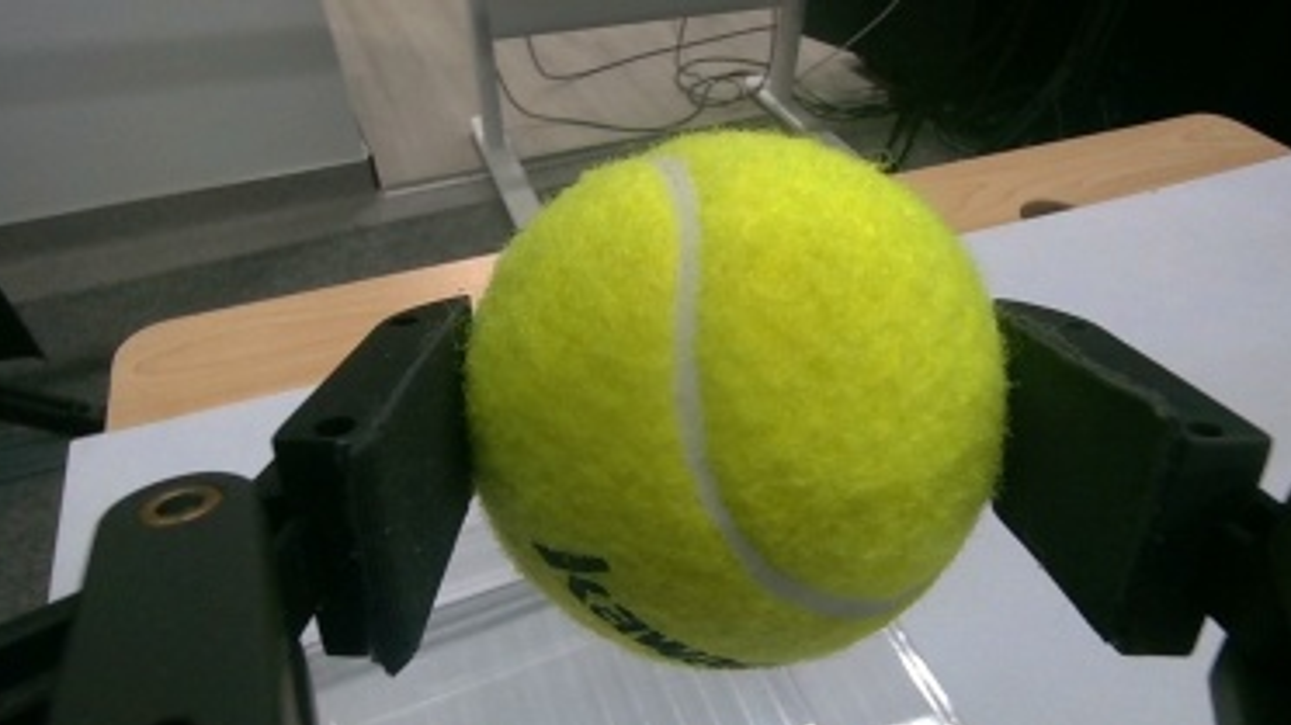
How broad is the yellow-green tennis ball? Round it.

7 cm

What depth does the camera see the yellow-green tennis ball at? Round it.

8 cm

